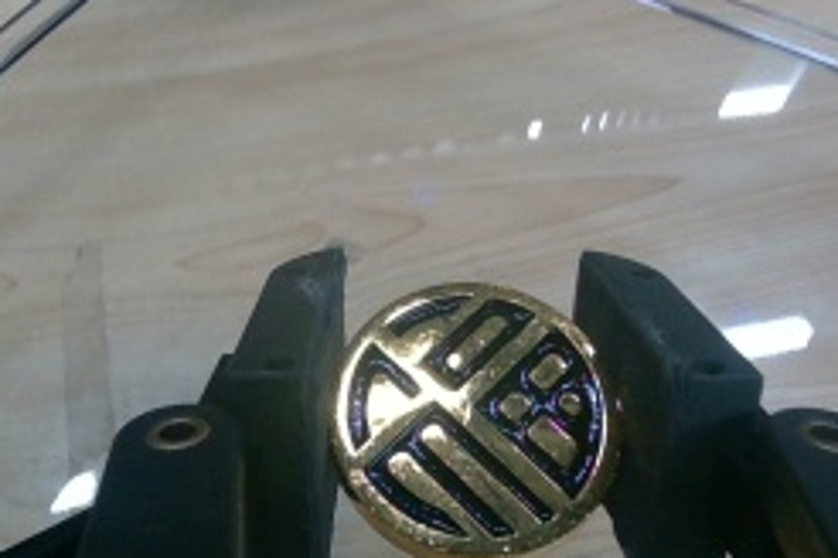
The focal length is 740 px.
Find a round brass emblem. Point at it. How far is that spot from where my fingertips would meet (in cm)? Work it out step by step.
Where the fingertips would meet: pixel (459, 332), depth ~ 11.2 cm
Round brass emblem: pixel (475, 440), depth ~ 8.8 cm
Forward = object depth - fingertip depth = 8.8 - 11.2 = -2.4 cm
Right of the fingertips ~ 0.0 cm
Down from the fingertips ~ 1.2 cm
Total distance = sqrt(forward**2 + right**2 + down**2) = sqrt((-2.4)**2 + 0.0**2 + 1.2**2) = 2.7 cm
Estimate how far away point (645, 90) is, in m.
0.22
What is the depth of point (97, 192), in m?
0.19
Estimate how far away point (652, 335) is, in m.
0.08
